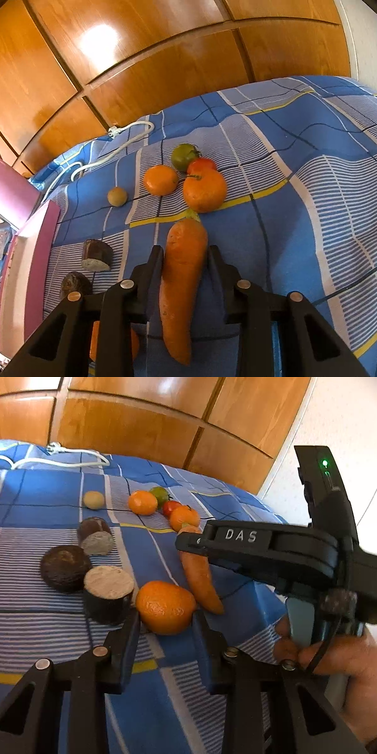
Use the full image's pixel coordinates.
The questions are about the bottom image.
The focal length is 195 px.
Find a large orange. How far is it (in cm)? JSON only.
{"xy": [165, 605], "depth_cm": 11.4}
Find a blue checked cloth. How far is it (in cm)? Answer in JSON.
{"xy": [40, 495], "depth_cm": 21.0}
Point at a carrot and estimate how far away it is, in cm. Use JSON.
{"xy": [199, 577], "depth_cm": 17.3}
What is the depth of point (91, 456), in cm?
34.7
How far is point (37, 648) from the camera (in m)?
0.092
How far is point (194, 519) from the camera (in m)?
0.242
